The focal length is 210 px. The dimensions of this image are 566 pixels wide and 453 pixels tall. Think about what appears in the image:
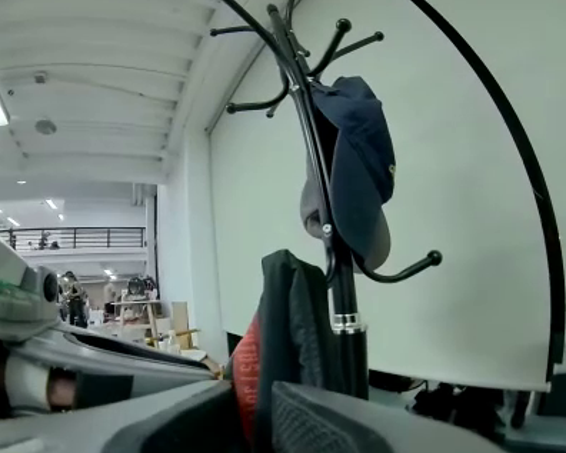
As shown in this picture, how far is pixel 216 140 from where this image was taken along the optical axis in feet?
6.094

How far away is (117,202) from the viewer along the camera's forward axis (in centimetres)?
428.3

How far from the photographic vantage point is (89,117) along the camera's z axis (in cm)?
169.8

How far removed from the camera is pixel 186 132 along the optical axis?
6.335 ft

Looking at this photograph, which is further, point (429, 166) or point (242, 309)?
point (242, 309)

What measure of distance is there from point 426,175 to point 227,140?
1.456 m

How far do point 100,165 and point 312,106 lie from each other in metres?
3.133

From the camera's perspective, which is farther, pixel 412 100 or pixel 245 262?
pixel 245 262

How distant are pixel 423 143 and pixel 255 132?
99.9 cm

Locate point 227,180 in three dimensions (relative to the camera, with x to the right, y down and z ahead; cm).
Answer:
(-40.0, -34.9, 158.9)

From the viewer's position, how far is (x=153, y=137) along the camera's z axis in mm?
2345

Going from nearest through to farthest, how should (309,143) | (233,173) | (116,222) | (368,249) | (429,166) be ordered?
(368,249), (309,143), (429,166), (233,173), (116,222)

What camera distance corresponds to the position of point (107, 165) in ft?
7.607

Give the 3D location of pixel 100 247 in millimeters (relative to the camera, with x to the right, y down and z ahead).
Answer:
(-4135, 304, 3911)

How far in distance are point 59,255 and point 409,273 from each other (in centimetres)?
614.1

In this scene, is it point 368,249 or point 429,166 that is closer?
point 368,249

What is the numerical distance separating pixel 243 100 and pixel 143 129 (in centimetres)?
147.8

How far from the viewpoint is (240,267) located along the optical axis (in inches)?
52.73

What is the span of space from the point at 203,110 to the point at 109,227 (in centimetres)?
405.5

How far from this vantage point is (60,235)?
11.587 feet

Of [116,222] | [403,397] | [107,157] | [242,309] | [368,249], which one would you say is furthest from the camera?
[116,222]

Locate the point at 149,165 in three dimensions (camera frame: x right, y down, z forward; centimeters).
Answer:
(-178.4, -91.9, 265.4)

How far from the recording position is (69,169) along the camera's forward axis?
2014 millimetres
